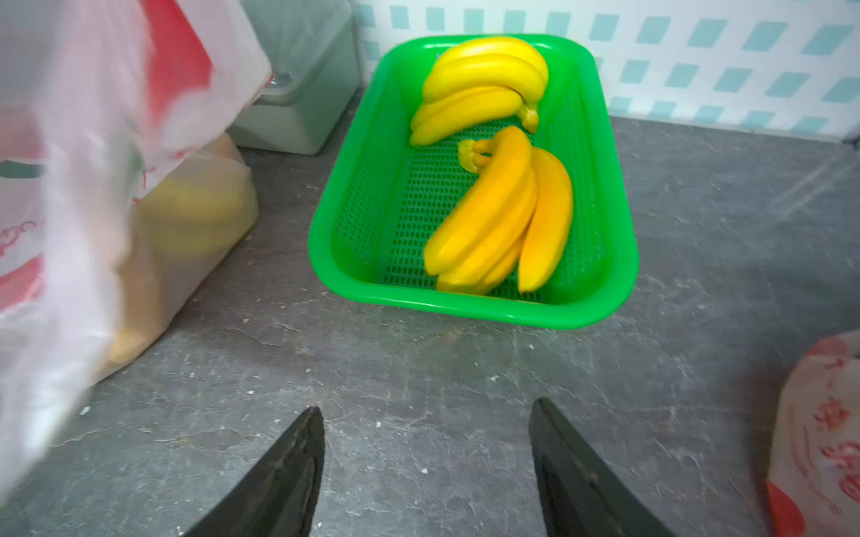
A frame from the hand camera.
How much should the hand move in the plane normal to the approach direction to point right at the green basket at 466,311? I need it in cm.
right by 3, down by 5
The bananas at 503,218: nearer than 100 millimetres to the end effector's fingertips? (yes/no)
no
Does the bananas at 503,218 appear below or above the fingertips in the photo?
above
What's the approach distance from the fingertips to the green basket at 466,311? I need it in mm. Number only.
125
